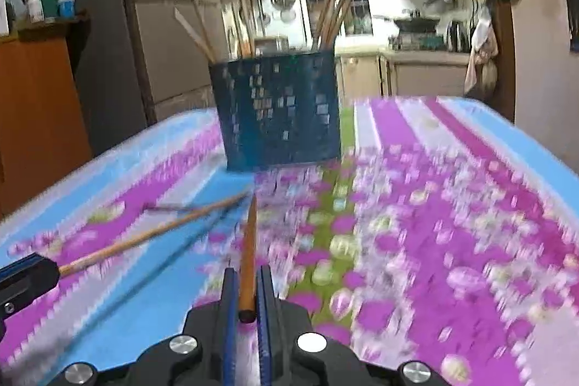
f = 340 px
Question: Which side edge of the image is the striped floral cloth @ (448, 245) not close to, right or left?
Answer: left

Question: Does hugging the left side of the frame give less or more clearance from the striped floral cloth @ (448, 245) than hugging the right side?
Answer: more

